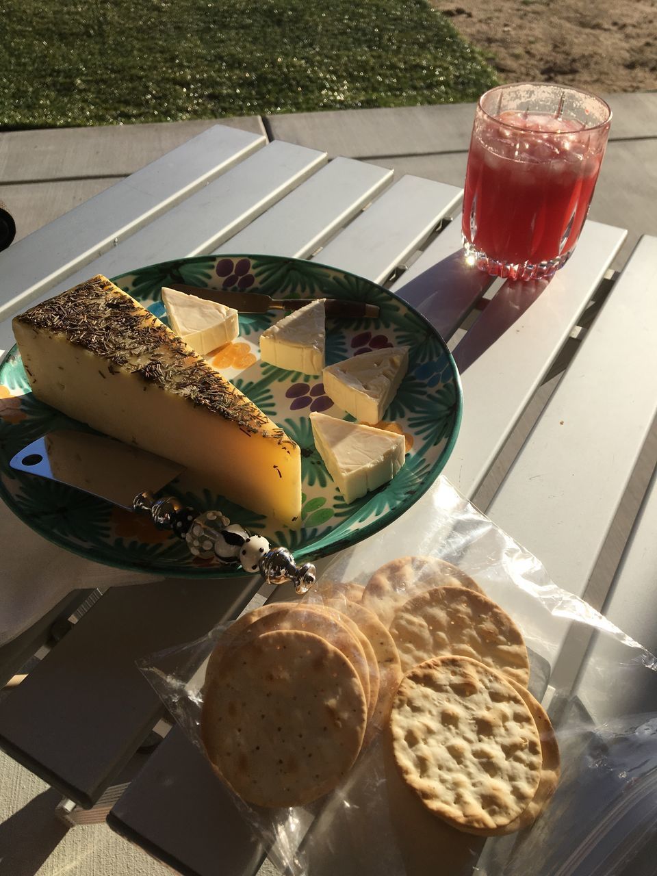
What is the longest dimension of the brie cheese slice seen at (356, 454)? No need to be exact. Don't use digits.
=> Five centimetres
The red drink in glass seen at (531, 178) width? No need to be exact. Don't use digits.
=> Seven centimetres
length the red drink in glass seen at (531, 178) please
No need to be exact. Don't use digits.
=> Eleven centimetres
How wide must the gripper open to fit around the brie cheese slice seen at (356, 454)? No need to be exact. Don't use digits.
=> Three centimetres
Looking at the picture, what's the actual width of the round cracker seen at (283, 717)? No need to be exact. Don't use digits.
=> Seven centimetres
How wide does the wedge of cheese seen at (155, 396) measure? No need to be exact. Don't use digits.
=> Six centimetres
